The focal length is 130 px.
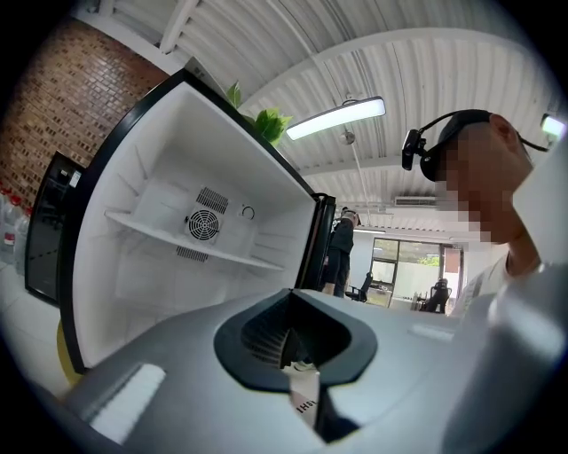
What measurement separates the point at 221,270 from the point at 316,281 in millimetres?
274

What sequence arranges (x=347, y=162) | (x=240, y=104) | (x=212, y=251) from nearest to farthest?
1. (x=212, y=251)
2. (x=240, y=104)
3. (x=347, y=162)

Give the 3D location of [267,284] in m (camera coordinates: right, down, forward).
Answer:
(-0.052, 0.163, 0.345)

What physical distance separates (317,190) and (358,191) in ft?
3.298

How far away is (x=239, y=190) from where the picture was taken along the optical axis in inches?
15.04

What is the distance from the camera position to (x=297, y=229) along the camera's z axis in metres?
0.357

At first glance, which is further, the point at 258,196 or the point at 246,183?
the point at 258,196

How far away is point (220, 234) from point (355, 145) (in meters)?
2.311

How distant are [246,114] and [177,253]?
2311mm

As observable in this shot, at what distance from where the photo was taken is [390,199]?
8.929 feet

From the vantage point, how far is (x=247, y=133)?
19.5cm

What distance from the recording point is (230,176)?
0.319m

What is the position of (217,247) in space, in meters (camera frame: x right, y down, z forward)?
(-0.196, 0.067, 0.356)

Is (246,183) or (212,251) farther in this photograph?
(246,183)

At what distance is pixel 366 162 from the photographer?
6.445 feet

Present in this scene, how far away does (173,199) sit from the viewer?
0.877 ft

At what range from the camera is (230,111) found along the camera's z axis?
0.544 ft

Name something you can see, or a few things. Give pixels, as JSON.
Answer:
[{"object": "fridge", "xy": [178, 239]}]
